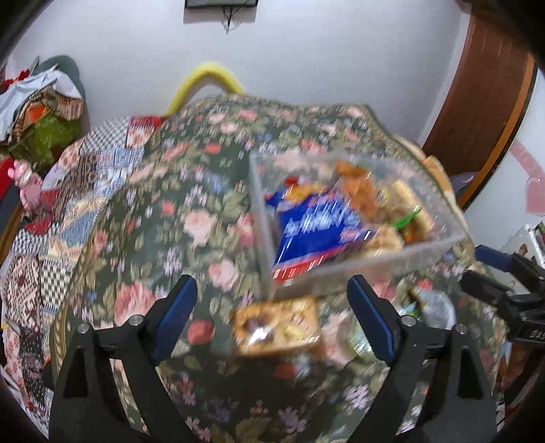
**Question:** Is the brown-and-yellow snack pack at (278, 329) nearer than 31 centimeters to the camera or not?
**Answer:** Yes.

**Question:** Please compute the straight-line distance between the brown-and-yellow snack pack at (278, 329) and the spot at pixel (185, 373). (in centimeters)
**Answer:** Somewhere around 9.8 centimeters.

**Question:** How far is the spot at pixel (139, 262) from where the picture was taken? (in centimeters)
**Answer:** About 19.5 centimeters from the camera.

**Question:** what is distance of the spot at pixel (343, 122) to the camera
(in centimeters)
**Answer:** That's 49.7 centimeters.

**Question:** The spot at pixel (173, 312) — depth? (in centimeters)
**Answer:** Depth: 7.8 centimeters.

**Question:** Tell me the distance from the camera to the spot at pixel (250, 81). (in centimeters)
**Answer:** Roughly 112.0 centimeters from the viewpoint.

